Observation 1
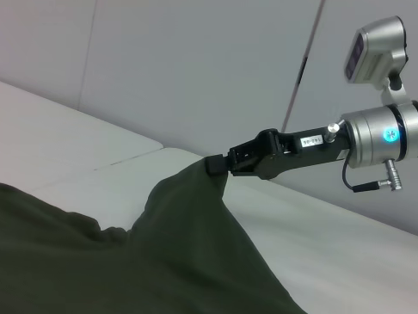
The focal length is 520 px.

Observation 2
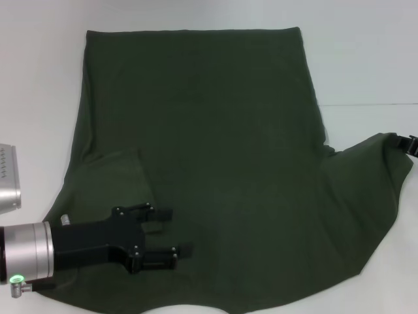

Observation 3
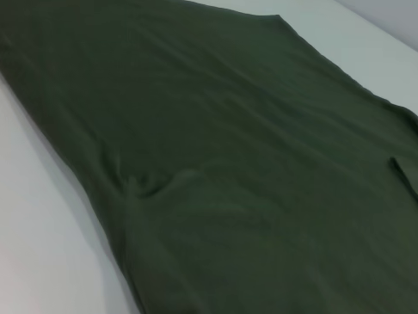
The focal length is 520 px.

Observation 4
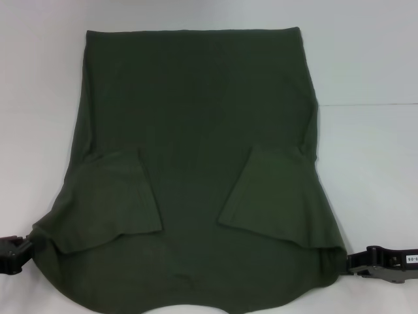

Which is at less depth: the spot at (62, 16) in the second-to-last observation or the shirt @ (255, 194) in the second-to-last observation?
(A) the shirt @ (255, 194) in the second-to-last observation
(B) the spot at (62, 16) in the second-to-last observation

(A) the shirt @ (255, 194) in the second-to-last observation

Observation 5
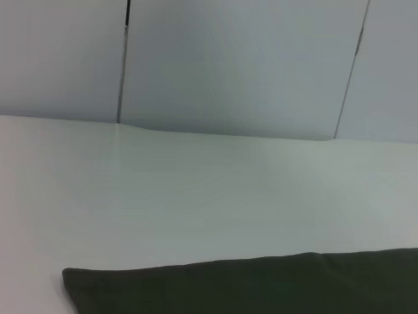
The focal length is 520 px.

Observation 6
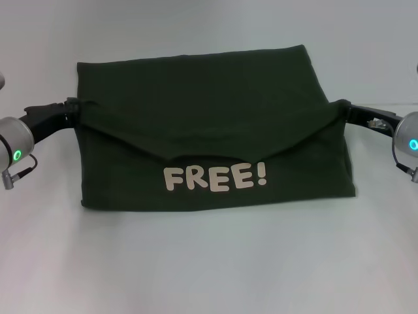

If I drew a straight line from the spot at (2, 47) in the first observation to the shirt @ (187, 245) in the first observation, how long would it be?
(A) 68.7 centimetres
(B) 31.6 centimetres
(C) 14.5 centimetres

(A) 68.7 centimetres

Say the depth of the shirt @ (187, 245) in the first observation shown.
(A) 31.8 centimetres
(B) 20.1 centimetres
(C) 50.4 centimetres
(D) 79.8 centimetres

(C) 50.4 centimetres

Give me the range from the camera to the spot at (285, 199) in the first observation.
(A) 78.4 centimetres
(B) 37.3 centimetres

(A) 78.4 centimetres

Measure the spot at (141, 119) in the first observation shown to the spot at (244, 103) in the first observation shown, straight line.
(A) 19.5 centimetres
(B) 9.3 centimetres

(A) 19.5 centimetres

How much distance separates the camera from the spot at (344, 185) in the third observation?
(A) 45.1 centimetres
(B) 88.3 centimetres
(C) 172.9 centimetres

(A) 45.1 centimetres

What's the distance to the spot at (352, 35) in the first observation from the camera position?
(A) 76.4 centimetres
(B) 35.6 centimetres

(A) 76.4 centimetres

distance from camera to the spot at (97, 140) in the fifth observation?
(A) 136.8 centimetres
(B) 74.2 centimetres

(B) 74.2 centimetres

